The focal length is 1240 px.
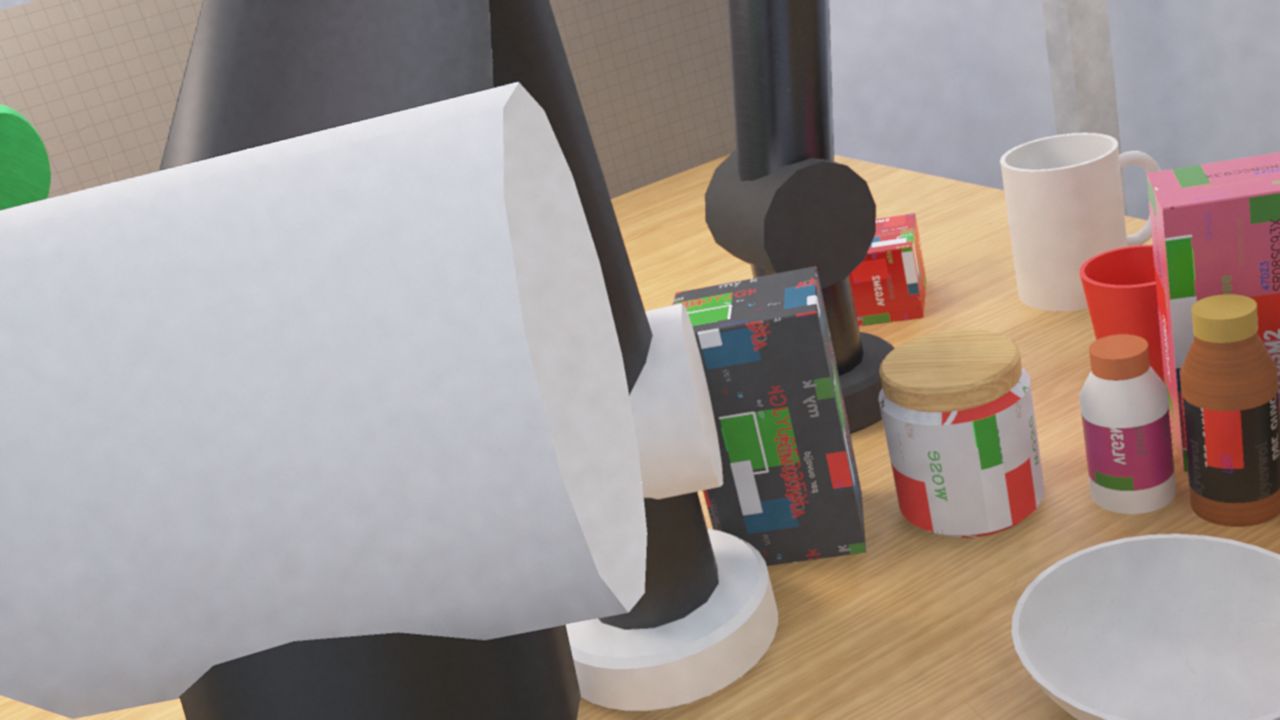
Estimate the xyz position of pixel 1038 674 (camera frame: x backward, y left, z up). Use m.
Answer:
(-0.537, -0.173, -0.136)

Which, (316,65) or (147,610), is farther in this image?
(316,65)

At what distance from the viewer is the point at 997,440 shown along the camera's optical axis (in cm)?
67.5

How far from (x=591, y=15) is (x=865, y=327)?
64.3cm

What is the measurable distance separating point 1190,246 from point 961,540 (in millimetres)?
202

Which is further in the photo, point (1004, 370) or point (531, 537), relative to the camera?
point (1004, 370)

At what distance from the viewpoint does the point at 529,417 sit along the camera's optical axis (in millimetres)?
178

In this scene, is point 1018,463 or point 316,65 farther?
point 1018,463

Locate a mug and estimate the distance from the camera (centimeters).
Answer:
[1066,212], 90.6 centimeters

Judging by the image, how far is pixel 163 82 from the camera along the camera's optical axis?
1282mm

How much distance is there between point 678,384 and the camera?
1.912 feet

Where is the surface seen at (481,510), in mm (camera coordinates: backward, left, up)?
(-183, 23, -22)

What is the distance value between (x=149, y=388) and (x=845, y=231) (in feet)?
2.17

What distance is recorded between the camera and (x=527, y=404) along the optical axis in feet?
0.58

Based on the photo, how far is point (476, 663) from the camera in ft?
0.69

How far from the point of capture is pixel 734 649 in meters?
0.63

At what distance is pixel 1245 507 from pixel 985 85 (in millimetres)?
2730

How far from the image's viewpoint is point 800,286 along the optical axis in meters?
0.69
